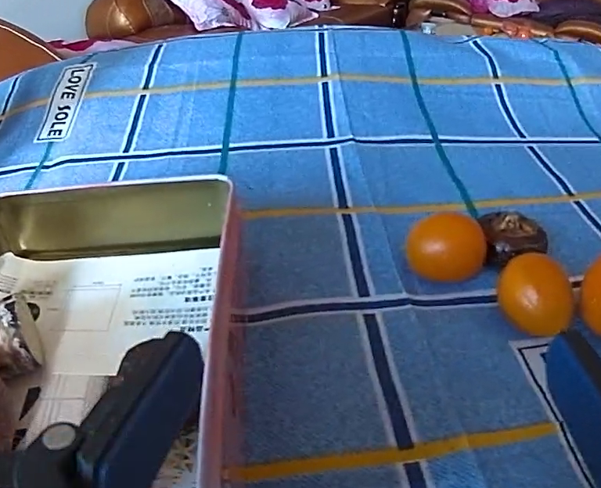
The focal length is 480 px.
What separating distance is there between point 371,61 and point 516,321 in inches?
11.16

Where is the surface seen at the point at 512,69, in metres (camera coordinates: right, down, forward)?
(0.194, -0.162, 0.391)

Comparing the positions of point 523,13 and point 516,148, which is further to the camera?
point 523,13

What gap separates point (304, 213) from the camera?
11.09 inches

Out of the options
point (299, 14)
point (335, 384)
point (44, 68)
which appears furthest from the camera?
point (299, 14)

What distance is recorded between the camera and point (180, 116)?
36.4 cm

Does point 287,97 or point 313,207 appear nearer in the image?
point 313,207

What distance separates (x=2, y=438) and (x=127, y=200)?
0.439 ft

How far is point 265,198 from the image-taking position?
296 mm

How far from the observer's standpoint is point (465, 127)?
0.354 m

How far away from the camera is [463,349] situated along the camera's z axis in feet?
0.633

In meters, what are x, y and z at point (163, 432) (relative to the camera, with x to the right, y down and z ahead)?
(-0.029, 0.039, 0.092)

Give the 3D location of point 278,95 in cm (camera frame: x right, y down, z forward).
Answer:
(-2.0, -11.9, 37.5)

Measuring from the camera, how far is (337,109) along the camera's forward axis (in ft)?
1.191

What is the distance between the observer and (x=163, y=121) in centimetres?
36.2

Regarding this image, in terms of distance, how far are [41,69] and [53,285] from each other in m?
0.289

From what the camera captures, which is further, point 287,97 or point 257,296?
point 287,97

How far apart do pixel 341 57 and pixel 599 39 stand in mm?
3073

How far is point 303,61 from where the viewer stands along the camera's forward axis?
15.60 inches

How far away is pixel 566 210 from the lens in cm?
27.2

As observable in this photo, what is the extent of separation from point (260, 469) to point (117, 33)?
238.1 cm

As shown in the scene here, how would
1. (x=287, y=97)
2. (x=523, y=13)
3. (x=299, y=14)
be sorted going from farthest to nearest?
(x=523, y=13) > (x=299, y=14) > (x=287, y=97)

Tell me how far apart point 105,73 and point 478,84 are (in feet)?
1.113
